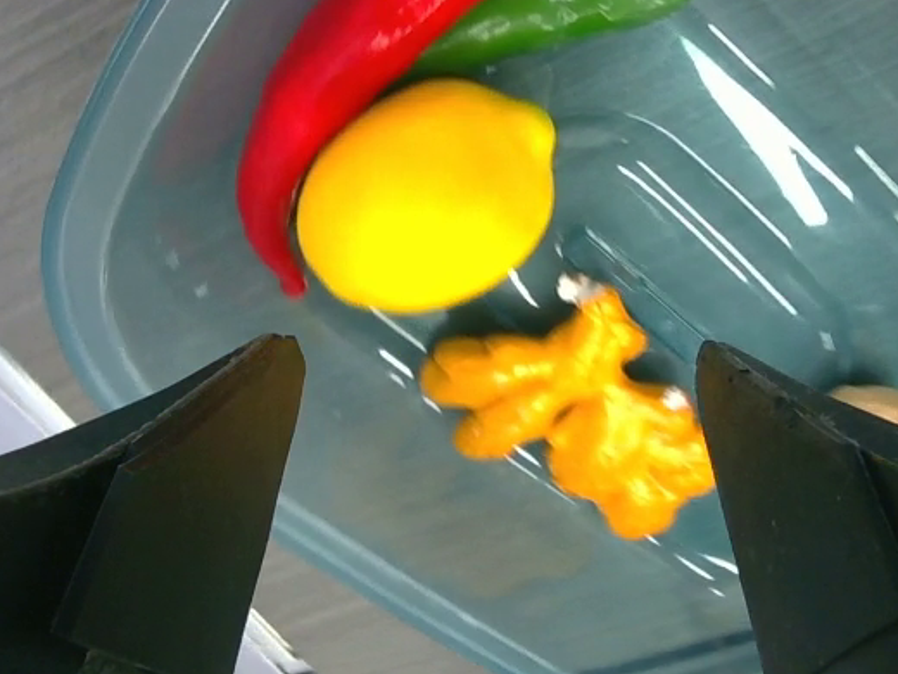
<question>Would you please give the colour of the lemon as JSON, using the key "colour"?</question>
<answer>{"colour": "yellow"}</answer>
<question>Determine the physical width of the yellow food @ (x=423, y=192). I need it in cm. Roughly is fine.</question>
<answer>7 cm</answer>
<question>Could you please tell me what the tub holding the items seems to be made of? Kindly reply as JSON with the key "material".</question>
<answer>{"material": "plastic"}</answer>
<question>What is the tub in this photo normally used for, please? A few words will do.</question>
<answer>Holding or storing things</answer>
